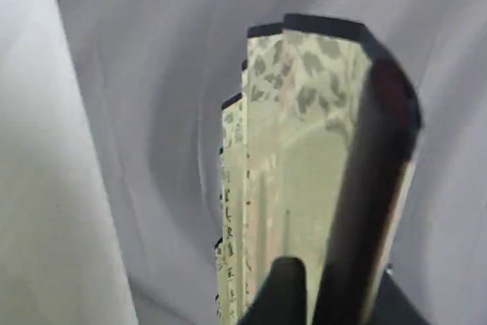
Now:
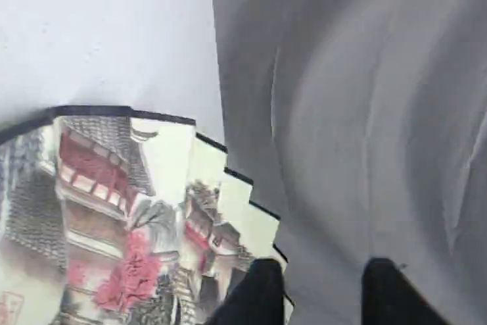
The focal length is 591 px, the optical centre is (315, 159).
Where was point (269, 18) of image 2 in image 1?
[187, 85]
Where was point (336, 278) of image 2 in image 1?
out of view
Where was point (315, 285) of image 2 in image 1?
out of view
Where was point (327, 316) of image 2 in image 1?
out of view
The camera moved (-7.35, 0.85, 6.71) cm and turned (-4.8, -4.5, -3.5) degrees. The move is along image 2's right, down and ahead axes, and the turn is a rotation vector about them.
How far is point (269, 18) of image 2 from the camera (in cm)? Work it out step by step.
Match in image 1: (187, 85)
Lens distortion: small
Without the rotation = (187, 85) rotated by (4.8, 4.5, 3.5) degrees = (240, 29)
Disparity in x = 240 - 269 = -29 px
Pixels from centre = 240 - 315 = -75 px
Depth = (focal length × move right - pixels from centre × move ahead) / disparity = (591 × (-7.35) - (-75) × 6.71) / (-29) = (-4343.85 - (-503.25)) / (-29) = -3840.6 / (-29) = 132.4 cm
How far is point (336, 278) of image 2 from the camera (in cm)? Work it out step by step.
Match in image 1: out of view, so can't triangulate
Depth ≈ 194.9 cm
